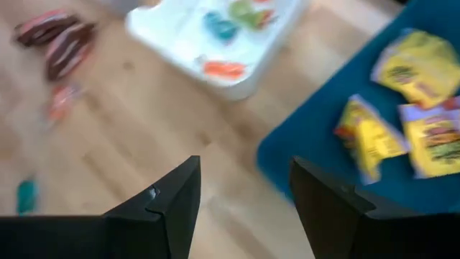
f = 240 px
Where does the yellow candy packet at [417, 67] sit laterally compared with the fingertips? right by 19 cm
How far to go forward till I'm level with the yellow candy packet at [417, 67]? 16 cm
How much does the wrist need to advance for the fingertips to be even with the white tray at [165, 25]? 21 cm
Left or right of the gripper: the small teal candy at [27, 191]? left
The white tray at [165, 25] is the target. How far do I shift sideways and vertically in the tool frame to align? left by 9 cm, up by 7 cm
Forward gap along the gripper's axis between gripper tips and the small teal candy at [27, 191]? 15 cm
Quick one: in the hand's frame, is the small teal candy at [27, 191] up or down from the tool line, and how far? down by 12 cm
